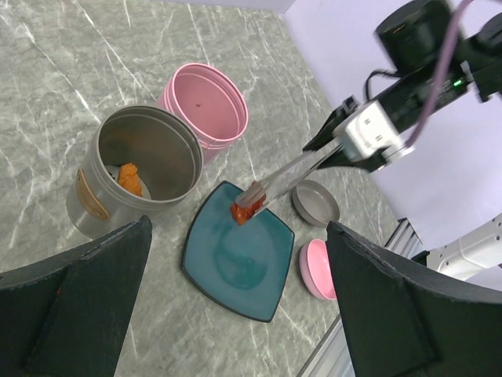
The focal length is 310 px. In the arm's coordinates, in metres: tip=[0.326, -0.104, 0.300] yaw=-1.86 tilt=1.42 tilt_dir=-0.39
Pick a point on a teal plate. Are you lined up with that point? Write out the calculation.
Teal plate: at (235, 275)
Spot straight below the gripper: (102, 301)
Error right in the picture ≈ 0.176 m
Error up in the picture ≈ 0.056 m
Picture right, in the arm's axes = (cos(yaw), sin(yaw)) = (cos(-1.86), sin(-1.86)) = (-0.285, -0.958)
Picture up, in the arm's axes = (-sin(yaw), cos(yaw)) = (0.958, -0.285)
Move = error right * picture right + error up * picture up = 0.176 * (-0.285, -0.958) + 0.056 * (0.958, -0.285) = (0.003, -0.185) m
New position = tip + move = (0.326, -0.104) + (0.003, -0.185) = (0.329, -0.289) m
Length of the move = sqrt(0.003^2 + (-0.185)^2) = 0.185 m
Lined up (within 0.02 m)? 0.185 >= 0.02, so no
